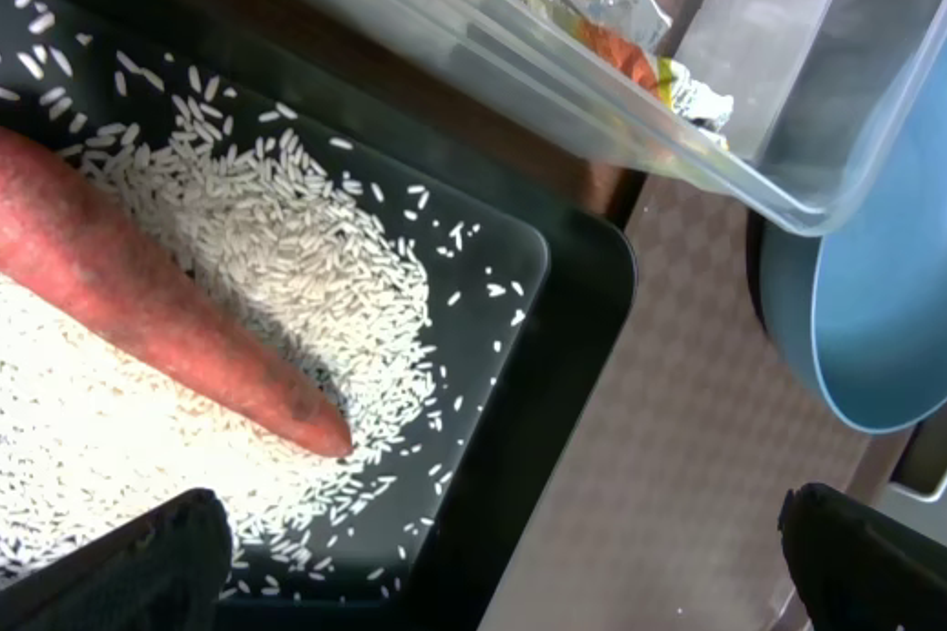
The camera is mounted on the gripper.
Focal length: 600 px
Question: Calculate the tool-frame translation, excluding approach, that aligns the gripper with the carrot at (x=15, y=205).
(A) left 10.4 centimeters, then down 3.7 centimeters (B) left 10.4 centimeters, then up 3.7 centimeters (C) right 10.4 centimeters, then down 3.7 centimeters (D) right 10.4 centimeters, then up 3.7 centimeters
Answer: B

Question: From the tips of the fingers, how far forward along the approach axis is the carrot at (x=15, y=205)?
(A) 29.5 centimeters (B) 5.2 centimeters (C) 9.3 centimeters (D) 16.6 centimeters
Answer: B

